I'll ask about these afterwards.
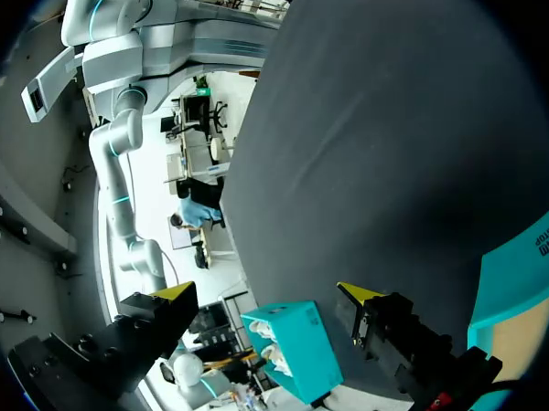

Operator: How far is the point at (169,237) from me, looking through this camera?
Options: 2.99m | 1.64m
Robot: 2.99m
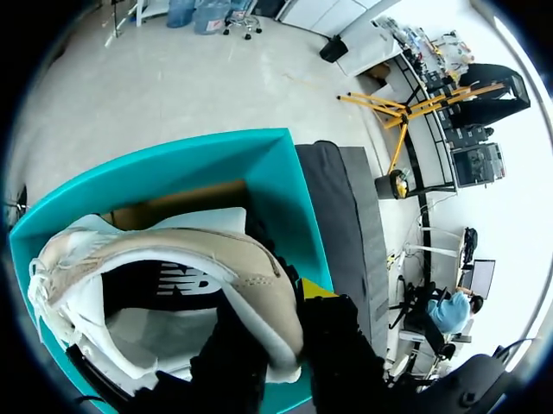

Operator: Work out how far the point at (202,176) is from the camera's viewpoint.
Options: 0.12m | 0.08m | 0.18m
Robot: 0.18m
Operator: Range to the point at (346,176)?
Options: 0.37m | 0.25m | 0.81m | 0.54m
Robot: 0.37m
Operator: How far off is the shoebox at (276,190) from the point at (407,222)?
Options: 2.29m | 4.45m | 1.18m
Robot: 2.29m
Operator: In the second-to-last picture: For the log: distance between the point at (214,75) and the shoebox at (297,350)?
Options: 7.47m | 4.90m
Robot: 4.90m
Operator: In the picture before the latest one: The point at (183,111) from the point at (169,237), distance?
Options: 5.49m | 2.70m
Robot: 2.70m
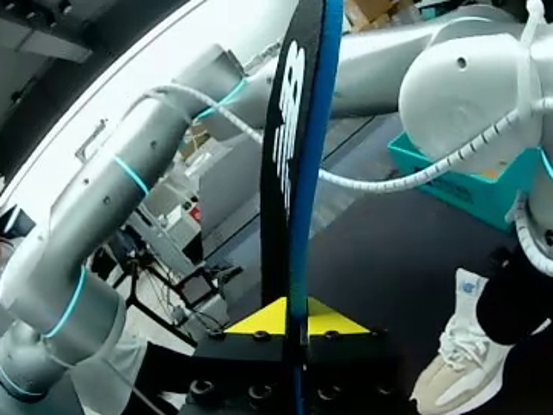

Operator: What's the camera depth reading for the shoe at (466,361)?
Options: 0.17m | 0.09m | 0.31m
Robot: 0.31m
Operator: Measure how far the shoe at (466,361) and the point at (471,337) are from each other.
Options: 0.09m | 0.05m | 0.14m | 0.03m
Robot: 0.03m
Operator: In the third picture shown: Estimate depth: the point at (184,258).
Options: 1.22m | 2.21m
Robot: 2.21m
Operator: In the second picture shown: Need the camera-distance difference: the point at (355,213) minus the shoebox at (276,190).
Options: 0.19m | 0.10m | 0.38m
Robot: 0.19m
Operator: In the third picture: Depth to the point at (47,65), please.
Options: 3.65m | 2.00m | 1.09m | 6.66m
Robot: 3.65m
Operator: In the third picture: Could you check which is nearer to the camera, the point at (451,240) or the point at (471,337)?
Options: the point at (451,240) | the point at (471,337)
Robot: the point at (471,337)
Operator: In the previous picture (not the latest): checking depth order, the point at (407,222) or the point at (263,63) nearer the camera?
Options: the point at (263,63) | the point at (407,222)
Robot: the point at (263,63)
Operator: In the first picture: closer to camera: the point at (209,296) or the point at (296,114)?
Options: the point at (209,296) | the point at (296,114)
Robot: the point at (296,114)
